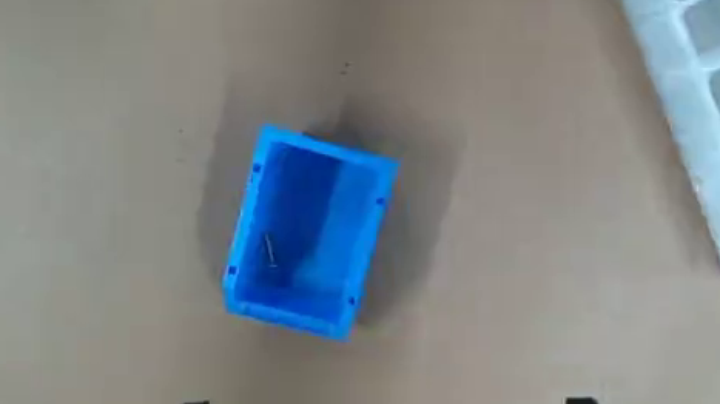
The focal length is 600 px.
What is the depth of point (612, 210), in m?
0.582
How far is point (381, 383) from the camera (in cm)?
59.8
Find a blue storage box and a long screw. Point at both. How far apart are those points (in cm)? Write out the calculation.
Blue storage box: pixel (307, 235), depth ≈ 57.0 cm
Long screw: pixel (269, 249), depth ≈ 56.1 cm
Difference in the image plane ≈ 3.7 cm
Depth difference = 57.0 − 56.1 = 0.9 cm
Total distance = √(difference in the image plane² + depth difference²) = √(3.7² + 0.9²) = 3.8 cm
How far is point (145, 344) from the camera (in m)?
0.583
